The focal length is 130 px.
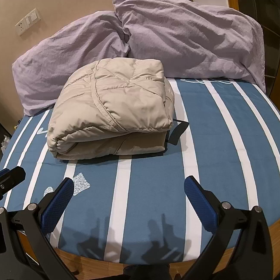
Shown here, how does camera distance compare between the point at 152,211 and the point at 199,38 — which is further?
the point at 199,38

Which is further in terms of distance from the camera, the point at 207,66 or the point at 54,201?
the point at 207,66

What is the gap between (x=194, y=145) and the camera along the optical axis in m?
0.269

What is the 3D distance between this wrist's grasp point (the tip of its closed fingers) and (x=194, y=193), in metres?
0.065

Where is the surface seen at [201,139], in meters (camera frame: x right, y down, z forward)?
(0.137, -0.001, 0.276)

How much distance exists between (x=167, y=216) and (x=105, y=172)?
15.0 centimetres

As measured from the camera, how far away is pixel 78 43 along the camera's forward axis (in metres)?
0.351

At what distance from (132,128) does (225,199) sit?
21.7cm

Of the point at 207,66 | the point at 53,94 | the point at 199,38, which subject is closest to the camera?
the point at 199,38

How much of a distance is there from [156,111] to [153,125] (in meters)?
0.025

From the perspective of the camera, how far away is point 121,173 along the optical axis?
10.21 inches

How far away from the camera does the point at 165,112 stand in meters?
0.224

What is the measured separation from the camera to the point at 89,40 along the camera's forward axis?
13.97 inches

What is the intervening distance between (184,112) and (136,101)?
166 mm

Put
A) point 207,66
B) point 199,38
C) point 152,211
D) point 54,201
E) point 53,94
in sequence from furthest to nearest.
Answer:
point 53,94
point 207,66
point 199,38
point 152,211
point 54,201

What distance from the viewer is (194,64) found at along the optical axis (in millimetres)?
384

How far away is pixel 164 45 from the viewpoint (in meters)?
0.350

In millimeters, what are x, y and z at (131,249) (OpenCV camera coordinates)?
(-10, 184, 167)

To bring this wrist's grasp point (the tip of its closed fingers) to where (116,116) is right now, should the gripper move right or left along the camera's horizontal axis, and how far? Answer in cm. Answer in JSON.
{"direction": "left", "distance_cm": 2.9}

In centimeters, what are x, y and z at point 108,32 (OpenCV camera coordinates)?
(-10.8, -40.9, 37.2)

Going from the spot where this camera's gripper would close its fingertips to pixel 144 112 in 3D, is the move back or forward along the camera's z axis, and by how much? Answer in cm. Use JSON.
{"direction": "forward", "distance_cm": 8.6}

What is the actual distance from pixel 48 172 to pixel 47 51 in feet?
1.520

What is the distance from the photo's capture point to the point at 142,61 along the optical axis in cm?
29.9

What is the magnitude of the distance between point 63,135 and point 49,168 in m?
0.152

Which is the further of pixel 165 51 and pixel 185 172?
pixel 165 51

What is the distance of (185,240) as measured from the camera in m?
0.164

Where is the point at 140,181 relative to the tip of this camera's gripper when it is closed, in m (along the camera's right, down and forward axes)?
(0.012, 0.041, 0.115)
